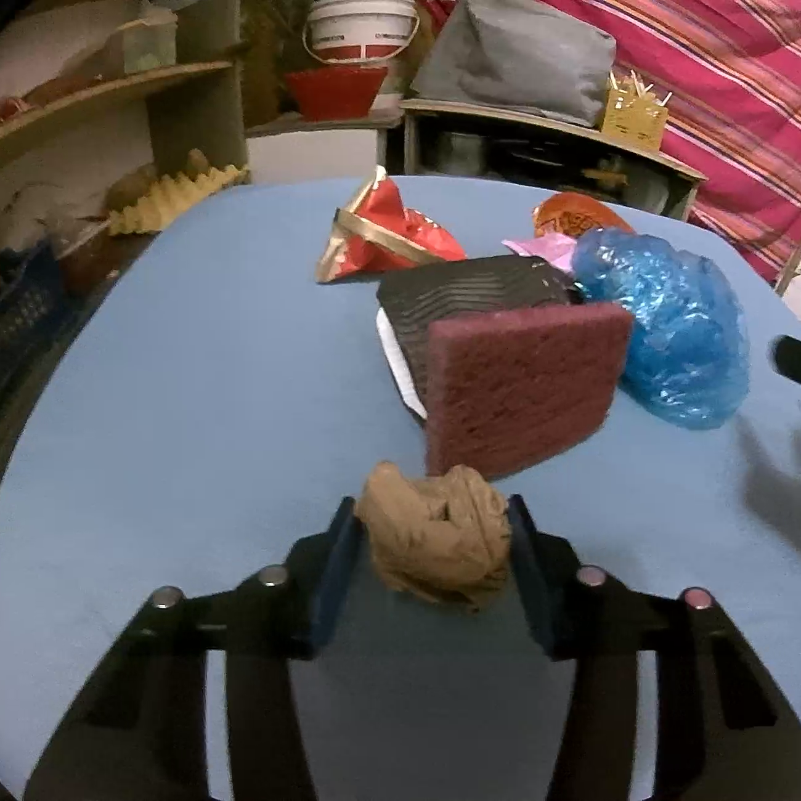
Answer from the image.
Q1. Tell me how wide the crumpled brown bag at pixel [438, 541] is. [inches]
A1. The crumpled brown bag at pixel [438, 541]: about 1.6 inches.

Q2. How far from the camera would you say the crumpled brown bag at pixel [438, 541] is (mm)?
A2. 92 millimetres or so.

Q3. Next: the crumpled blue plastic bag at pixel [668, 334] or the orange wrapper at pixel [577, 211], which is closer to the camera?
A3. The crumpled blue plastic bag is nearer the lens.

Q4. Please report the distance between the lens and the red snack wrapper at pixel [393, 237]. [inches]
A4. 7.9 inches or so.

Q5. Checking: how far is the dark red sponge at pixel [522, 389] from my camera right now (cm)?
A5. I'd estimate 12.5 centimetres.

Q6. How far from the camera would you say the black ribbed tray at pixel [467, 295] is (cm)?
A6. The black ribbed tray at pixel [467, 295] sits about 14.0 centimetres away.

